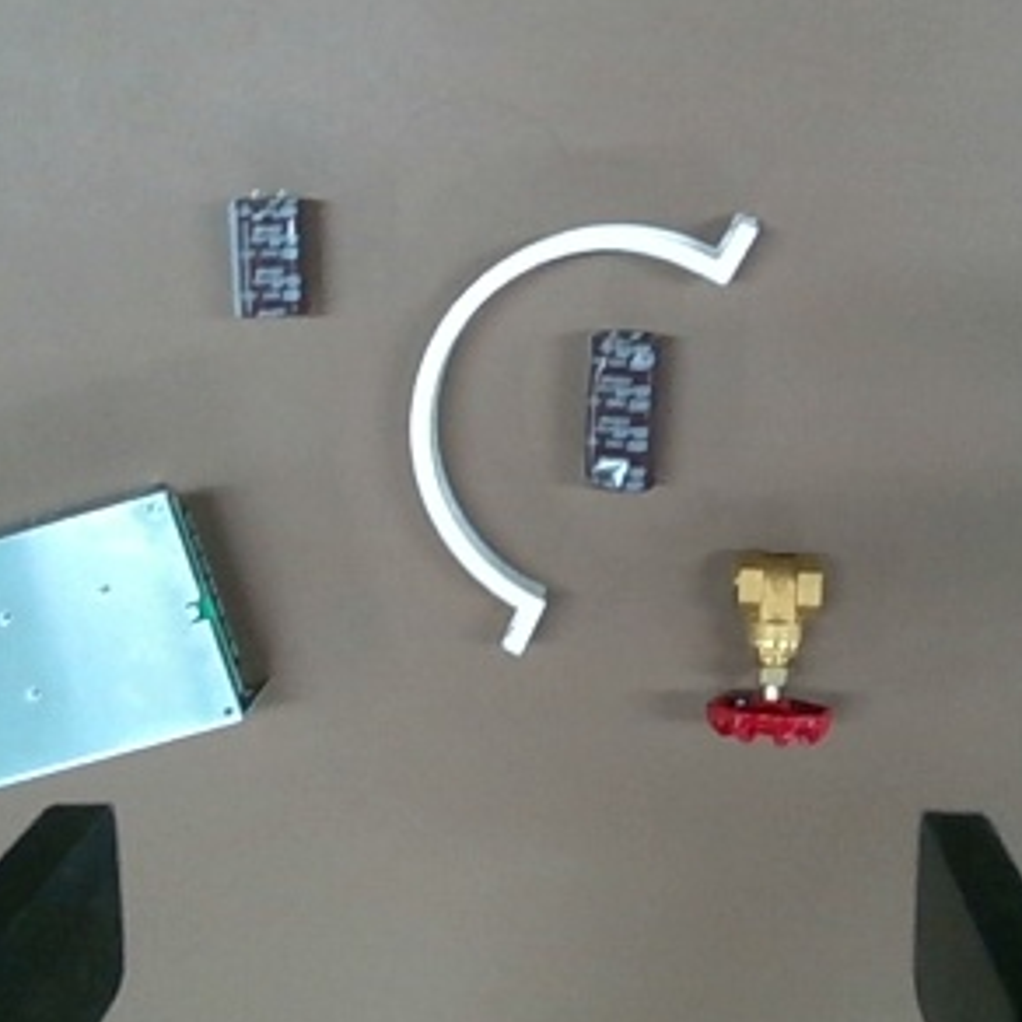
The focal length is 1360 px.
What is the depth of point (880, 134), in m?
0.544
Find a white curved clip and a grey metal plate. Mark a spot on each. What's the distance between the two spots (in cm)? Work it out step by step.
White curved clip: pixel (705, 260), depth ≈ 52.7 cm
Grey metal plate: pixel (57, 645), depth ≈ 53.9 cm
Difference across the image ≈ 29.9 cm
Depth difference = 53.9 - 52.7 = 1.2 cm
Distance = sqrt(difference across the image^2 + depth difference^2) = sqrt(29.9^2 + 1.2^2) = 29.9 cm
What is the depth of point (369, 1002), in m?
0.602
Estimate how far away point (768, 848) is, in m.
0.590
